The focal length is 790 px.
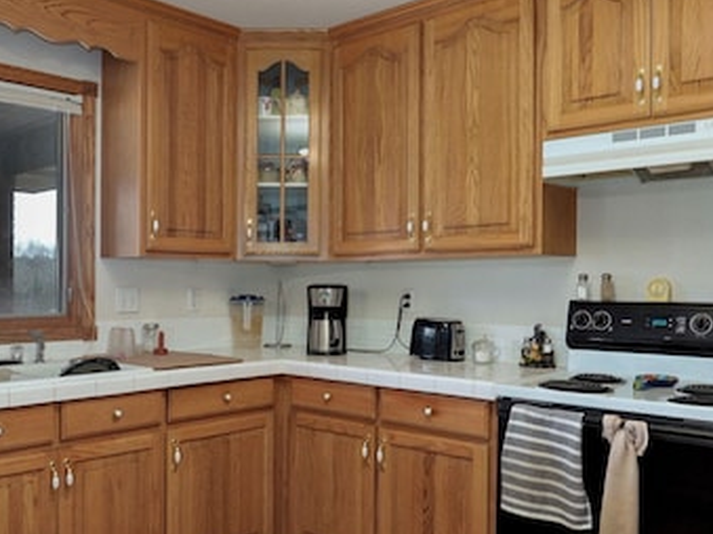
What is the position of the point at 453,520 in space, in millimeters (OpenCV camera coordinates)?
(327, 867, 2690)

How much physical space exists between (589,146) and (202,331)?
1.91 meters

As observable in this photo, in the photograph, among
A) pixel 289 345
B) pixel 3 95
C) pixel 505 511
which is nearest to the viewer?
pixel 505 511

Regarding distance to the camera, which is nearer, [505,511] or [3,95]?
[505,511]

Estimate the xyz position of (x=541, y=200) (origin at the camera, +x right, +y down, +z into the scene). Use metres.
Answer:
(0.65, -0.23, 2.85)

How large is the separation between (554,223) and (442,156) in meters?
0.50

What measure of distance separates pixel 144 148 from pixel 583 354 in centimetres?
186

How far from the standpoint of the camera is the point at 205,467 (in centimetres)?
292

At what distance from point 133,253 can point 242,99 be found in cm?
86

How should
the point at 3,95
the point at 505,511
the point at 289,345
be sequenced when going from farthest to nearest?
the point at 289,345, the point at 3,95, the point at 505,511

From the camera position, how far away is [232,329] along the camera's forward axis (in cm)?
378

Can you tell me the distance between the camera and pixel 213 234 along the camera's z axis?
133 inches

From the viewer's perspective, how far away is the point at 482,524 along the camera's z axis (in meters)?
2.62

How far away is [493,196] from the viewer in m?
2.97

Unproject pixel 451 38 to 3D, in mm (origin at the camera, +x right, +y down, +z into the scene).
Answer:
(358, -875, 3106)

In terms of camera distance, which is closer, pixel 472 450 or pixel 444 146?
pixel 472 450

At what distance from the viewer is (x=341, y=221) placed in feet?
11.3

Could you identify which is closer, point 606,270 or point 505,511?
point 505,511

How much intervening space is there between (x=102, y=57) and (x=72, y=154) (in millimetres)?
435

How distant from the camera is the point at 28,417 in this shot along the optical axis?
7.73ft

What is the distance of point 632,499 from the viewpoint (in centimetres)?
221

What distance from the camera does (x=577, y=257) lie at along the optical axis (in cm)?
309

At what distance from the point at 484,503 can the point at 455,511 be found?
0.41ft
